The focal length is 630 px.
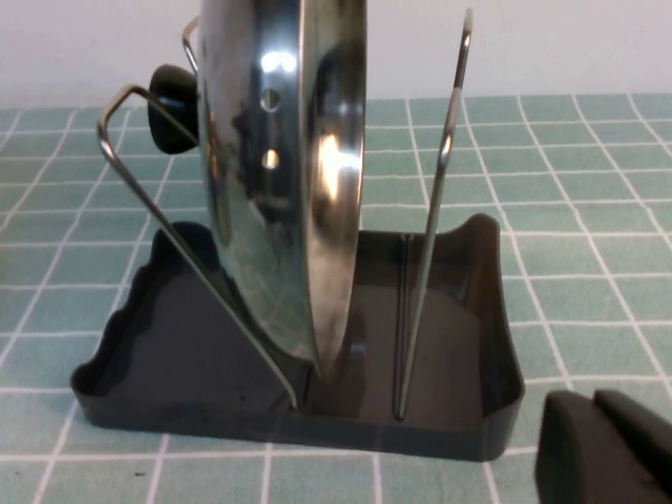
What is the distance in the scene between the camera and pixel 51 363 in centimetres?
34.2

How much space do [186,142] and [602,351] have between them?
0.797 feet

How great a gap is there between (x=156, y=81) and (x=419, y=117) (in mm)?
325

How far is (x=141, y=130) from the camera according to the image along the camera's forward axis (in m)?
0.532

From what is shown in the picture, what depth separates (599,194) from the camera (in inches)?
18.21

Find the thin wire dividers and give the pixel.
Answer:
(437, 209)

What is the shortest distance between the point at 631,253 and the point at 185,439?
29.7 centimetres

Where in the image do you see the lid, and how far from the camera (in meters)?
(282,177), 0.179 meters

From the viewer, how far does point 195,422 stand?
302 mm

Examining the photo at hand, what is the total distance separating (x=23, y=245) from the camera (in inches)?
16.47

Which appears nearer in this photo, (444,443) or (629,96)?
(444,443)

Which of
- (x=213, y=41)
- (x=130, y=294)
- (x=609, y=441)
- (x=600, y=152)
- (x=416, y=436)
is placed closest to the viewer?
(x=609, y=441)

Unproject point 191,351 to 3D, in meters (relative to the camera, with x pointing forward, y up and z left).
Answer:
(0.352, -0.047, 0.079)

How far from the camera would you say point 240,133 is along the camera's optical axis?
0.573 ft

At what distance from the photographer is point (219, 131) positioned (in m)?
0.178

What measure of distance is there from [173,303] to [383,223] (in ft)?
0.497

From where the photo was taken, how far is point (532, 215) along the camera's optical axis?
0.443 metres

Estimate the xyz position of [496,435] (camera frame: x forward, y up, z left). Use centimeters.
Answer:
(28.9, -7.7, -7.3)

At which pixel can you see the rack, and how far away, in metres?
(198, 368), 0.343 metres

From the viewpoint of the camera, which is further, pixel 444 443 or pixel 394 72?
pixel 394 72
